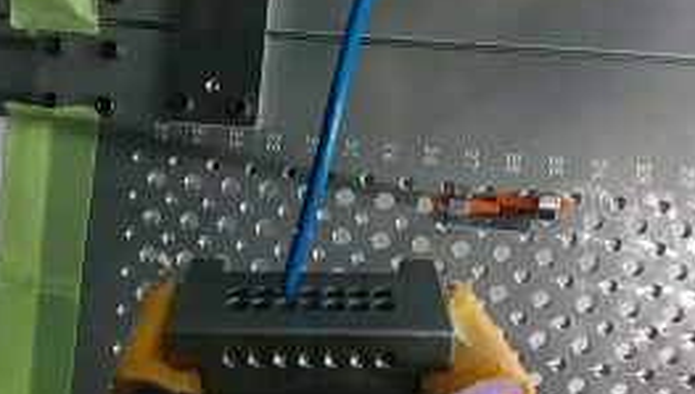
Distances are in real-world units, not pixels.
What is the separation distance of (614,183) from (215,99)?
20.1cm

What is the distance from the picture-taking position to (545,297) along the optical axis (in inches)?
15.60

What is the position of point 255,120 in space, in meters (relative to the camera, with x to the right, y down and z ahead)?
(-0.047, -0.039, 0.401)

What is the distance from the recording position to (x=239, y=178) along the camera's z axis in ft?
1.335

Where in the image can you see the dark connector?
(310, 310)

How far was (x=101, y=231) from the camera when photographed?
41.2cm

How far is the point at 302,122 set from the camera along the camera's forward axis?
0.405 metres

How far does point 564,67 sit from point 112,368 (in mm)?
275

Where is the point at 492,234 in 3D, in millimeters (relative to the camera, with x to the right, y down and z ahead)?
(71, 18, 397)

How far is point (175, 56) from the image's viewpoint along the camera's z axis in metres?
0.406

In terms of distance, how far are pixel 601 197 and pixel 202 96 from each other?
0.204 m

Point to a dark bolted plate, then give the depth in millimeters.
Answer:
(220, 25), 405 millimeters

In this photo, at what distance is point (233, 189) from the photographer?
407 millimetres

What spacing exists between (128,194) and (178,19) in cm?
9.4

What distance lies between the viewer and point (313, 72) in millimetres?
405

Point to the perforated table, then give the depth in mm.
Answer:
(661,387), 390 mm

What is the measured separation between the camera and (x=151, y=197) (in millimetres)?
410
